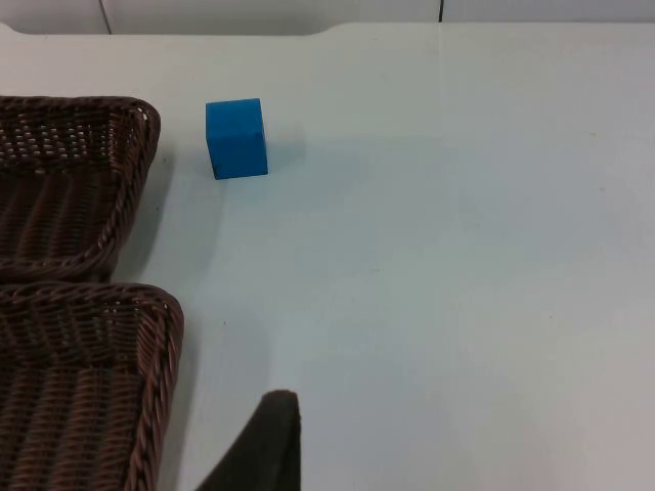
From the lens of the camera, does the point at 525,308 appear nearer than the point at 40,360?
No

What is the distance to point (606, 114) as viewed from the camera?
0.614m

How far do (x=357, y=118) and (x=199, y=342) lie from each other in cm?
29.0

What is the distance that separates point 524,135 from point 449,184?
0.102m

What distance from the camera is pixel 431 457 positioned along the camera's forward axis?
15.54 inches

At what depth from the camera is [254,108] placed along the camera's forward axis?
55.6 cm

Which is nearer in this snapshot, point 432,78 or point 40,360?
point 40,360

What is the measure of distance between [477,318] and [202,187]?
27.0 cm

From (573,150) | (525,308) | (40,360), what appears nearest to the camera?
(40,360)

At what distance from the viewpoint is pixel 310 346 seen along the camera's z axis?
45.1 centimetres

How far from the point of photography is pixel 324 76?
67.3 cm

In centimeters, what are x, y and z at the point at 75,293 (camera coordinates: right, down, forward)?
(-16.2, 2.0, 40.6)

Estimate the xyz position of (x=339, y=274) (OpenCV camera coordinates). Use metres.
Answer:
(0.010, 0.009, 0.494)

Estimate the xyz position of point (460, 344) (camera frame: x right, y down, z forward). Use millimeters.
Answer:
(96, 58, 448)

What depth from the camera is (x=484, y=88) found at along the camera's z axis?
64.8cm

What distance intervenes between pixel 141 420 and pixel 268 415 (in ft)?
0.884

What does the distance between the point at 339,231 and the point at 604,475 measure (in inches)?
10.37

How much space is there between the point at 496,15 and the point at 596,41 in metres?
0.114

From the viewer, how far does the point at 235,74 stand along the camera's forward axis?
68.1cm

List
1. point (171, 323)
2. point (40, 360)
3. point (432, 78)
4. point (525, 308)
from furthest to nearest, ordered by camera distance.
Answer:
point (432, 78), point (525, 308), point (40, 360), point (171, 323)

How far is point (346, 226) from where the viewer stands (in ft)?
1.732

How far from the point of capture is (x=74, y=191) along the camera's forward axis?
1.794ft

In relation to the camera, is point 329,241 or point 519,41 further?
point 519,41
